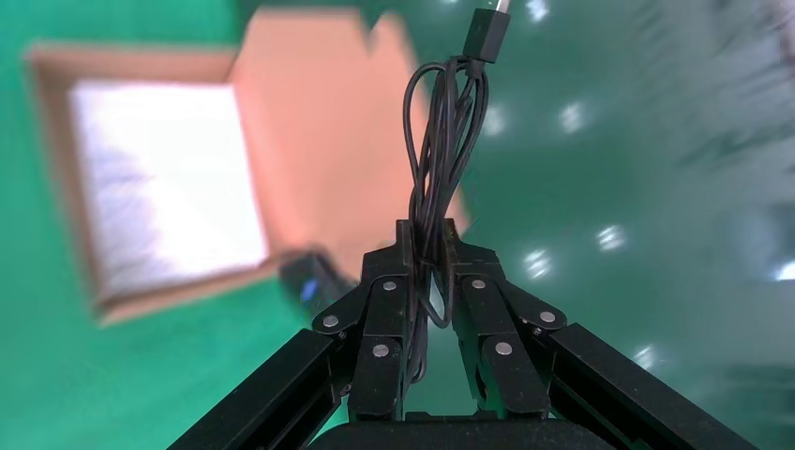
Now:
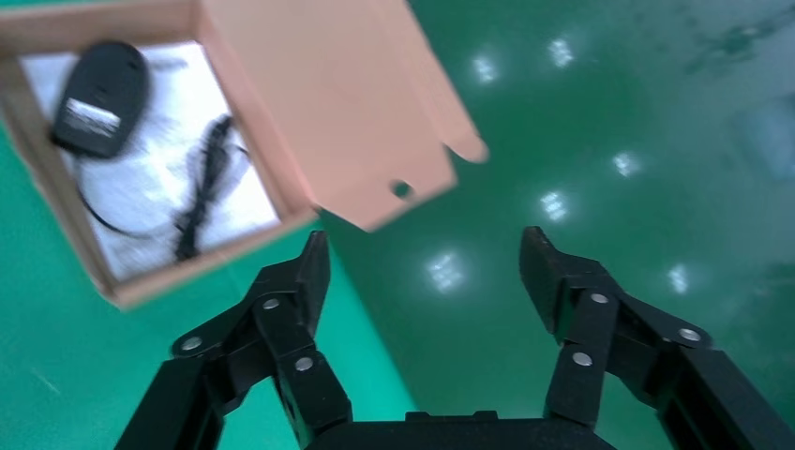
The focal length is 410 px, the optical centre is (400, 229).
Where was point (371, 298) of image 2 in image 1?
hidden
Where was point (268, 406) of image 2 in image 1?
hidden
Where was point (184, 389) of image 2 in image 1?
on the gripper
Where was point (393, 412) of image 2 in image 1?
hidden
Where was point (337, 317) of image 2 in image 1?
hidden
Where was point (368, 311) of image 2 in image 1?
hidden
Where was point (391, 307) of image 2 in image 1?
hidden
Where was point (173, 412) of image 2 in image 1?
on the gripper
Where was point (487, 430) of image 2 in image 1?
on the gripper
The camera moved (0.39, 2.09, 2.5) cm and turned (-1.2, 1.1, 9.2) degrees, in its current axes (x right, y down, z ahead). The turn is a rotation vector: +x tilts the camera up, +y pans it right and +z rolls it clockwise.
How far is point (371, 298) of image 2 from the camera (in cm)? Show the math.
Match in image 1: hidden, so can't triangulate
Depth by eye ≈ 45.4 cm
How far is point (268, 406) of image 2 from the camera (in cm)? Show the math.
Match in image 1: hidden, so can't triangulate
Depth by eye ≈ 37.2 cm
